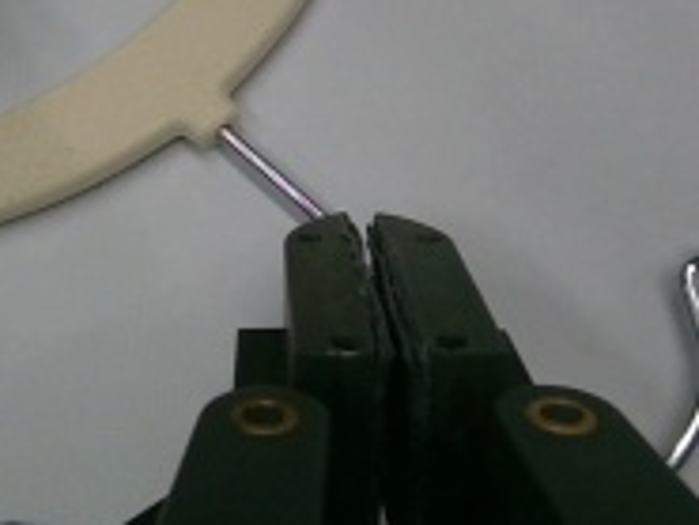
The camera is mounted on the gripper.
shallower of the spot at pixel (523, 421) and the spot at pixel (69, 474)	spot at pixel (523, 421)
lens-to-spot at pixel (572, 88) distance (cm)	12.6
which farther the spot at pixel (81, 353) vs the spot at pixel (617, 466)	spot at pixel (81, 353)
